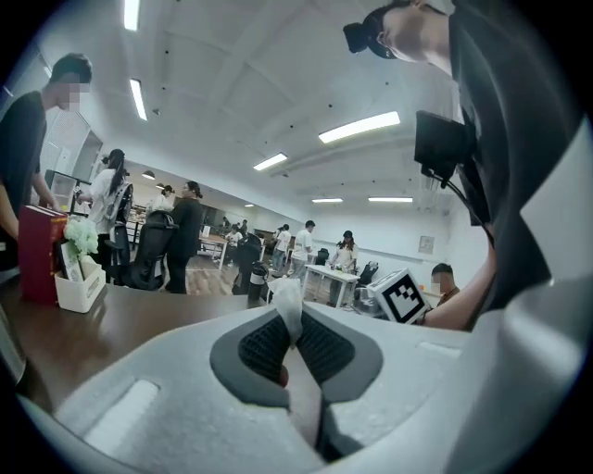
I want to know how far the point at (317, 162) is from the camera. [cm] 364.4 cm
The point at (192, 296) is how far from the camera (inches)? 22.0 in
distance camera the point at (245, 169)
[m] 4.457 m
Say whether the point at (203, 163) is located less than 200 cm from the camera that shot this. No
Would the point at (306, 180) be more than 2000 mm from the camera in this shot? Yes
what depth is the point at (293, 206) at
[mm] 6102 mm
